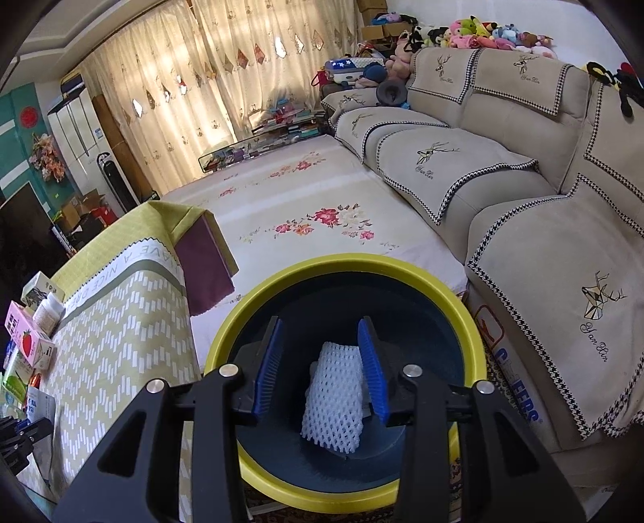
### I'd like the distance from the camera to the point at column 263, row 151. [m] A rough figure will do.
2.11 m

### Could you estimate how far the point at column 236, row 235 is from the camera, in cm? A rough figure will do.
122 cm

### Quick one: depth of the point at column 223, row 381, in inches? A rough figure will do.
3 in

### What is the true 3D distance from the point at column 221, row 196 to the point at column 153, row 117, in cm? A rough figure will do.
153 cm

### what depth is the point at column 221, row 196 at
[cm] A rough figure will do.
163 cm

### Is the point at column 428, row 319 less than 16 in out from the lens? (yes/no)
Yes

